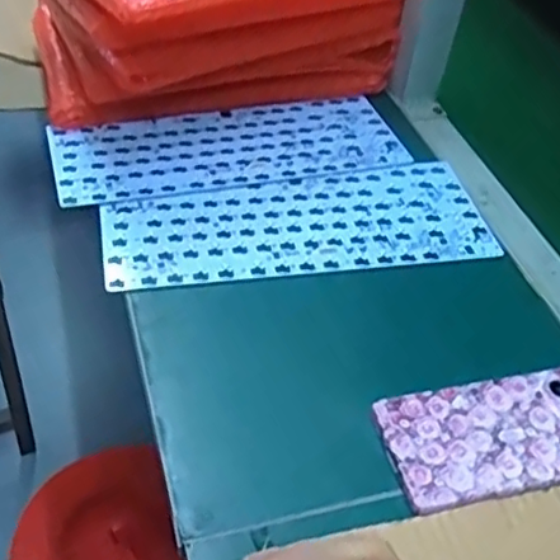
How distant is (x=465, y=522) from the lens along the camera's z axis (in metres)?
0.442

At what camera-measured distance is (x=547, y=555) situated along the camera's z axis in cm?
44.5

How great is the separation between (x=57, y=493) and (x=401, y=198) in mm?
686

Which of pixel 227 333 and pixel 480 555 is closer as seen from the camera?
pixel 480 555

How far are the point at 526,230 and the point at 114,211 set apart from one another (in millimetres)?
340

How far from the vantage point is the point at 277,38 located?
65.5 centimetres

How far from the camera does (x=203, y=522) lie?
1.394 feet

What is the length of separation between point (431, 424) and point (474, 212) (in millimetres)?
227

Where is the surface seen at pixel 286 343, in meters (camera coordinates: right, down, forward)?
(0.004, 0.045, 0.540)

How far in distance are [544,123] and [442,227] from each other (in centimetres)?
30.2

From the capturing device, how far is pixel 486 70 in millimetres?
807

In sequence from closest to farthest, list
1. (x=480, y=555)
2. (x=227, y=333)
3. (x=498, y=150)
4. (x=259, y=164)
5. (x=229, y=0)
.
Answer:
(x=480, y=555), (x=227, y=333), (x=229, y=0), (x=259, y=164), (x=498, y=150)

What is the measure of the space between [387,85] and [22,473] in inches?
34.47

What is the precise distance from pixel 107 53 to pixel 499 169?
1.549 feet

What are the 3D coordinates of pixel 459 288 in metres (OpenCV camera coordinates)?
(0.137, 0.007, 0.582)

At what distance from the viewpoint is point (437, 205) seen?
0.636 meters

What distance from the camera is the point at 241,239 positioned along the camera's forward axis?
23.15 inches

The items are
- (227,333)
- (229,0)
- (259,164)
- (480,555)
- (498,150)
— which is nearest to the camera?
(480,555)

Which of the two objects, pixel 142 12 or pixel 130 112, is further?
pixel 130 112

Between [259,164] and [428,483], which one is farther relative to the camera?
[259,164]

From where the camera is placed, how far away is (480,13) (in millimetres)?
771

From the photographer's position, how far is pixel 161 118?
688mm

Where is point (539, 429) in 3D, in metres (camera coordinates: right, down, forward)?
(0.161, 0.093, 0.479)
